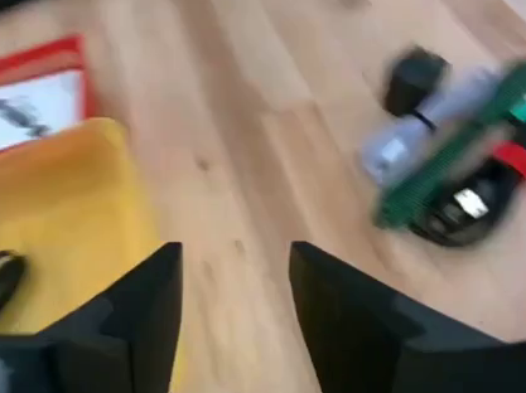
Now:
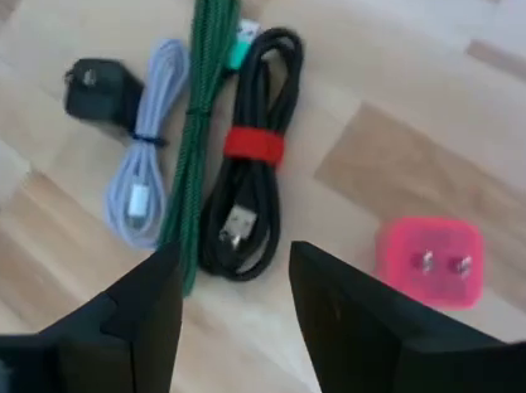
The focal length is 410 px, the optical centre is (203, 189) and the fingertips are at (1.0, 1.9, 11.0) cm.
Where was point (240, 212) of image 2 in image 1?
[472, 195]
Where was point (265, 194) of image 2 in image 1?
[496, 199]
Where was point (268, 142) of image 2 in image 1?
out of view
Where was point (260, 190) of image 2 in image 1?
[494, 195]
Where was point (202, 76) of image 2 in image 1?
[491, 107]
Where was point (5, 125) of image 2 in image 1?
[310, 69]
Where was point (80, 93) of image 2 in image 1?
[411, 65]
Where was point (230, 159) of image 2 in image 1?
[489, 159]
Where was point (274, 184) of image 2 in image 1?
[509, 195]
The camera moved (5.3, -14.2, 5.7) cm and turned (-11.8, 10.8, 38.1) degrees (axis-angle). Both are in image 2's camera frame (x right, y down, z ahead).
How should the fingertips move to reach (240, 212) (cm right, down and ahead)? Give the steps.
In image 1: (472, 195)
Lens distortion: small
Without the rotation = (472, 195) rotated by (11.8, -10.8, -38.1) degrees = (312, -20)
Shift in y = -20 - 212 = -232 px
Pixels from centre = -20 - 189 = -209 px
Depth = (focal length * move down - pixels from centre * move ahead) / shift = (410 * (-14.2) - (-209) * 5.7) / (-232) = (-5822 - (-1191.3)) / (-232) = -4630.7 / (-232) = 20.0 cm
Right of the camera = (x - centre x) * depth / focal length = (240 - 203) * 20.0 / 410 = 1.8 cm
Down from the camera = (y - centre y) * depth / focal length = (212 - 189) * 20.0 / 410 = 1.1 cm
From the fingertips = (right, down, depth) - fingertips = (1.8, 1.1, 20.0) - (1.0, 1.9, 11.0) = (0.8, -0.8, 9.0) cm
Between the fingers? no
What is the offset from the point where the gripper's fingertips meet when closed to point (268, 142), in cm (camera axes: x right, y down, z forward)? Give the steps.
In image 1: out of view, so can't triangulate
Estimated depth ≈ 19.2 cm
Right of the camera = (x - centre x) * depth / focal length = (268 - 203) * 19.2 / 410 = 3.0 cm
Down from the camera = (y - centre y) * depth / focal length = (142 - 189) * 19.2 / 410 = -2.2 cm
From the fingertips = (right, down, depth) - fingertips = (3.0, -2.2, 19.2) - (1.0, 1.9, 11.0) = (2.0, -4.1, 8.2) cm
Between the fingers? no
